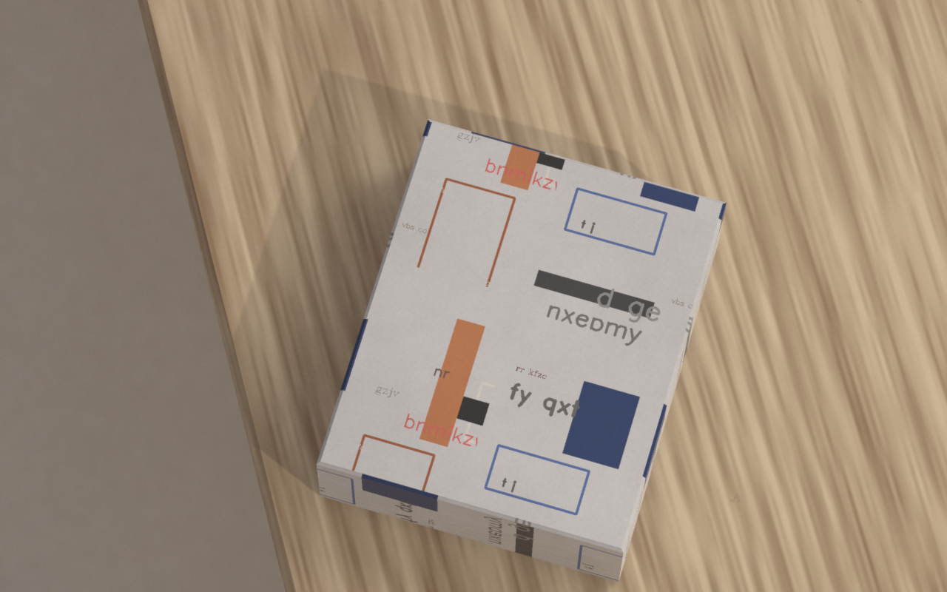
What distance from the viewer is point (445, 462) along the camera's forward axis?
90.3 cm

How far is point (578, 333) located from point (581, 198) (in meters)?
0.03

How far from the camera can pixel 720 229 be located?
942 millimetres

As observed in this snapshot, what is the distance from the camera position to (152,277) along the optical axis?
1670mm

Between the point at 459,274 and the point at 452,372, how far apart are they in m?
0.03

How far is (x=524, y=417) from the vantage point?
0.91 metres

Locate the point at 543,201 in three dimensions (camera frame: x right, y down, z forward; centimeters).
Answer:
(1.7, -2.3, 92.4)

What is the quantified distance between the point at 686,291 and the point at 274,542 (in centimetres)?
11.9

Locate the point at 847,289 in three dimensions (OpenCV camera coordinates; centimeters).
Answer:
(9.3, -0.2, 94.8)

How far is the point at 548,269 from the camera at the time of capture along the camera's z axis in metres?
0.92

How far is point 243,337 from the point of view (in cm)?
94.3

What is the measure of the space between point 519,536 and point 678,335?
0.202 feet

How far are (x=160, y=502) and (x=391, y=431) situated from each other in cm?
74.4

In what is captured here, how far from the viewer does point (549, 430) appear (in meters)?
0.91

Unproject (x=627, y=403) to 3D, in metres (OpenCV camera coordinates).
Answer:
(0.037, 0.026, 0.908)

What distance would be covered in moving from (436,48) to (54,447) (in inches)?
27.95

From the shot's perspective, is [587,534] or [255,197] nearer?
[587,534]

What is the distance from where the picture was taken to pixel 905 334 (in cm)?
94.5

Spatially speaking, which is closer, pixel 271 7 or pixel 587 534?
pixel 587 534

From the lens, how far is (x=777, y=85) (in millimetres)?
966
